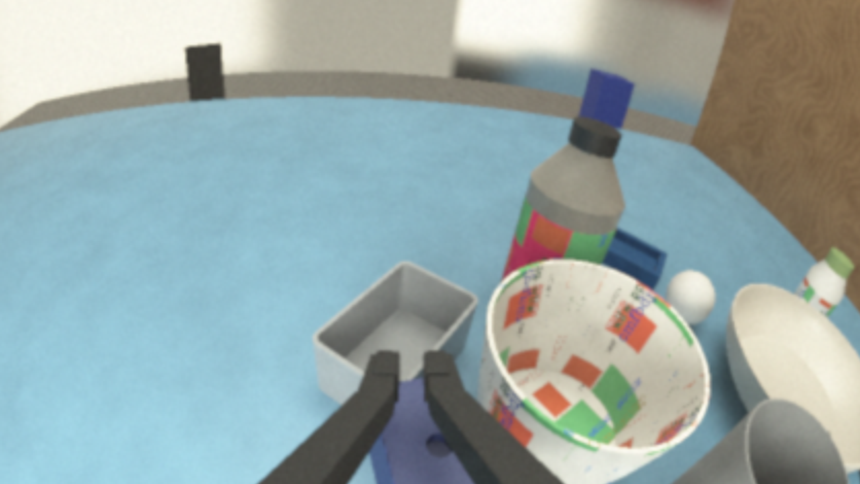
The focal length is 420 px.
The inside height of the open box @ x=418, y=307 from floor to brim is 3.8 cm.
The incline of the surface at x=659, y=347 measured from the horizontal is 83°.
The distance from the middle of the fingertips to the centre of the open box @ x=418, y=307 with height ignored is 6.1 cm.
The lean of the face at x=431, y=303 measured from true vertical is 0°.
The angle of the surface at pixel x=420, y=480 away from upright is 90°.
